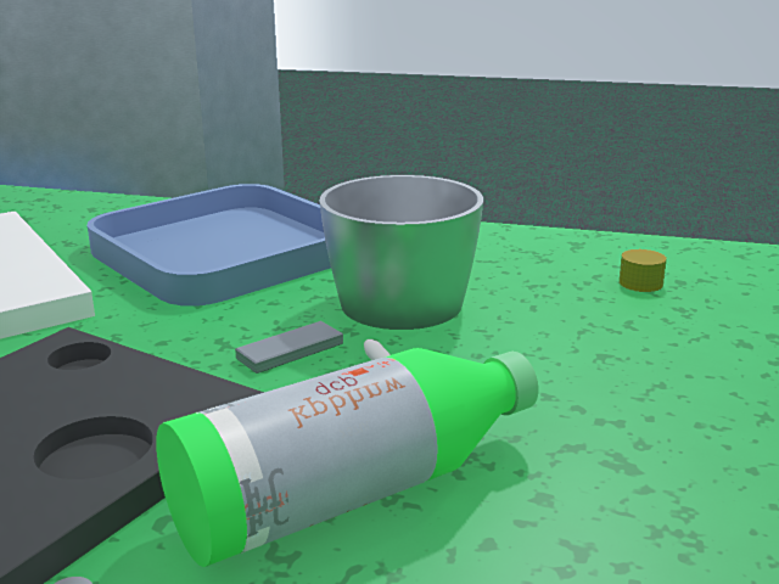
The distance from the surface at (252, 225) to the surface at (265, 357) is 25.7 cm.
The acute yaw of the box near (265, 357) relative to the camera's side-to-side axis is 38°.
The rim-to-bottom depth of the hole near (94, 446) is 1.1 cm.
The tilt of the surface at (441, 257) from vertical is 8°.
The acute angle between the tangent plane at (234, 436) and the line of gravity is 66°.
